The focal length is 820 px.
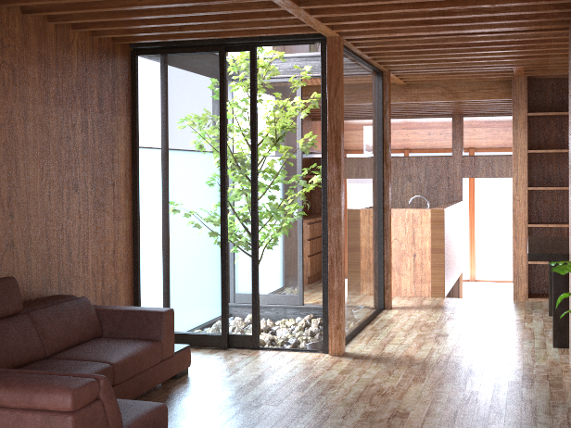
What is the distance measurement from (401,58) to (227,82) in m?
1.72

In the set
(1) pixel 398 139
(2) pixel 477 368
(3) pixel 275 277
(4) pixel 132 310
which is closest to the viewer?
(4) pixel 132 310

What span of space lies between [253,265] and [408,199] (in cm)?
539

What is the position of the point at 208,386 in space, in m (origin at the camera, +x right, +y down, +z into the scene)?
(-0.48, 1.07, 5.14)

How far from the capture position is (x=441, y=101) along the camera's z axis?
29.4 ft

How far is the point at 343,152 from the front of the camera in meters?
5.94

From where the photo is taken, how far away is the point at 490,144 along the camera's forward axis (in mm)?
10871

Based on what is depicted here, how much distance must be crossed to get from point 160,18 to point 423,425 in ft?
9.89

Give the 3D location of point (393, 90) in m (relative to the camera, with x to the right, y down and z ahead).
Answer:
(1.20, -1.38, 9.08)

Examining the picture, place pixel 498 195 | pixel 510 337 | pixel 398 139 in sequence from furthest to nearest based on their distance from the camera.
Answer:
pixel 498 195 → pixel 398 139 → pixel 510 337

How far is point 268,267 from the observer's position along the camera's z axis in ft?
27.2

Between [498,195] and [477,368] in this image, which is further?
[498,195]

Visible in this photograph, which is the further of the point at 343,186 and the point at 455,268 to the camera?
the point at 455,268

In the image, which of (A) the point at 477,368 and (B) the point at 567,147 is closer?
(A) the point at 477,368

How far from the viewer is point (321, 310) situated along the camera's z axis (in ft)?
26.7

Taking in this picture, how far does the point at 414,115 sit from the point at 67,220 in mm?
6589

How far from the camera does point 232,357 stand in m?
5.95

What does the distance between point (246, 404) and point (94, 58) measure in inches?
105

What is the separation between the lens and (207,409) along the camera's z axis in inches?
182

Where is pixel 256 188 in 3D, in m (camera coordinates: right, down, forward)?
(-0.22, -0.19, 6.13)

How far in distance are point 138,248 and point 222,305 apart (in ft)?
2.62

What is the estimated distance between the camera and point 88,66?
573 centimetres

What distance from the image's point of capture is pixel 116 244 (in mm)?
6143
